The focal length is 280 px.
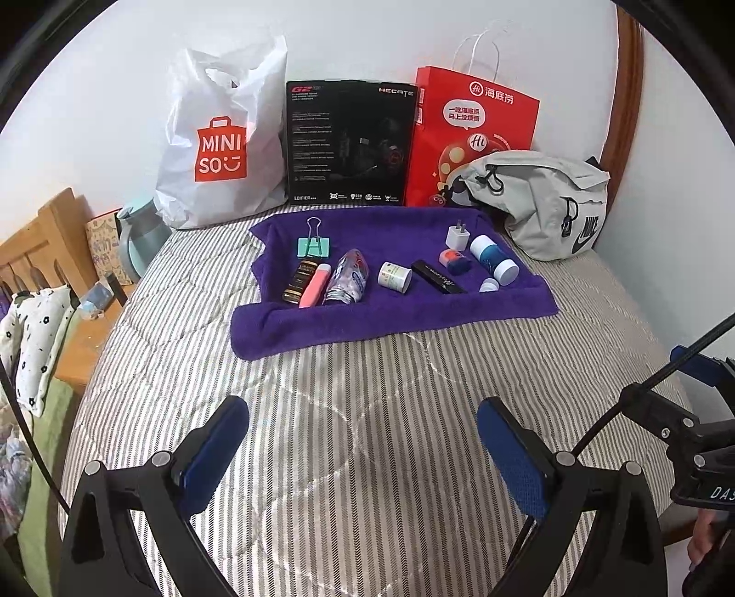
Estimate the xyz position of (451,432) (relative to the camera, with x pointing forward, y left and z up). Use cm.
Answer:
(21.7, -7.5, -9.6)

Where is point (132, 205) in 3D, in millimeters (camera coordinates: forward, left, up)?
(372, 441, 217)

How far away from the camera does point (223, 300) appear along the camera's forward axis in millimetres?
311

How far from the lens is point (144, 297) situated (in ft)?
1.01

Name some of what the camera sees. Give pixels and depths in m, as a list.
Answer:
- white plug [458,236]: 0.379 m
- blue-white bottle [494,260]: 0.342 m
- teal kettle [137,239]: 0.396 m
- black headset box [348,142]: 0.398 m
- white Miniso bag [221,147]: 0.317 m
- teal binder clip [313,245]: 0.357 m

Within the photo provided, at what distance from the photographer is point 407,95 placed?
0.34 metres

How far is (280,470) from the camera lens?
18.9 cm

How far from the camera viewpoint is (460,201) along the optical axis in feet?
1.52

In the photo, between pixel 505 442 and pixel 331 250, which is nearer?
pixel 505 442

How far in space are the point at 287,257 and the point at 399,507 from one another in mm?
310

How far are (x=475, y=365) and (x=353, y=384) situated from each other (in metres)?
0.12

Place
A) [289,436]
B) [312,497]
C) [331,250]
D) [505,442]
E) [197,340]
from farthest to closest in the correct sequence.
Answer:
[331,250] > [197,340] > [289,436] > [312,497] > [505,442]

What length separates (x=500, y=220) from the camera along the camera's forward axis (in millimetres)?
477

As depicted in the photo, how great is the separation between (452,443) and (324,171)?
444mm

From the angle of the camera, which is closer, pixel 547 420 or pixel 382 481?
pixel 382 481

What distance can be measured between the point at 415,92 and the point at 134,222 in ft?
1.78

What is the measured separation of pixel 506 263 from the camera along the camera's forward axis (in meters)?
0.33

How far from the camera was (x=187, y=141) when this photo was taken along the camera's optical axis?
1.018 ft
